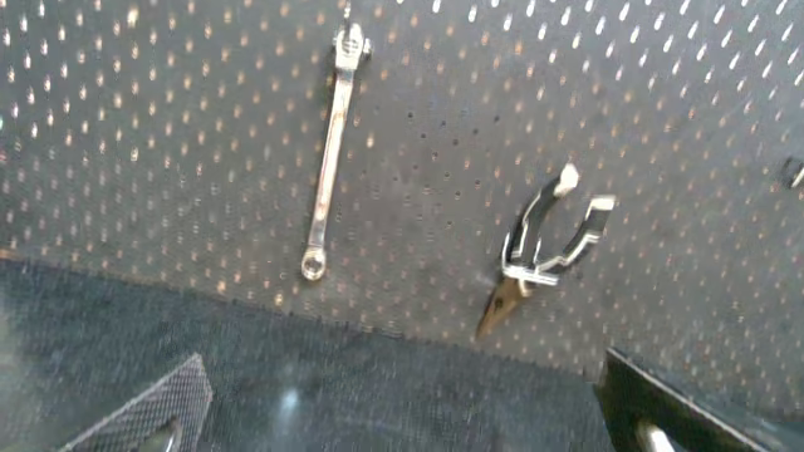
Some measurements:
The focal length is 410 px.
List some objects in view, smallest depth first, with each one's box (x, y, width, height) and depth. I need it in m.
silver combination wrench: [302, 6, 70, 275]; 0.287 m
black handled pliers: [476, 163, 140, 175]; 0.335 m

